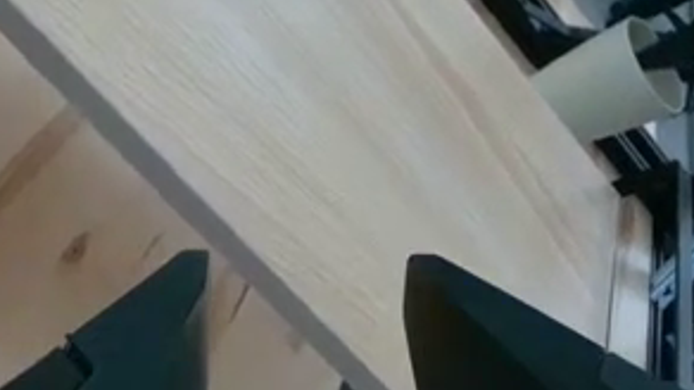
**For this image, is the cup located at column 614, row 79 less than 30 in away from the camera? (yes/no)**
Yes

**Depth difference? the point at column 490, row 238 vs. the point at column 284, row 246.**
The depth of the point at column 490, row 238 exceeds that of the point at column 284, row 246 by 3.2 in.

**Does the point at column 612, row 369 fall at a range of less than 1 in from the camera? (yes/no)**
No

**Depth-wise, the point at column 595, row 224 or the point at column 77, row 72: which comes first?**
Looking at the point at column 595, row 224 and the point at column 77, row 72, what sits nearer the lens is the point at column 77, row 72.

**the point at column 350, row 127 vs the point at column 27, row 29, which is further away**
Measured from the camera, the farther of the point at column 350, row 127 and the point at column 27, row 29 is the point at column 350, row 127.

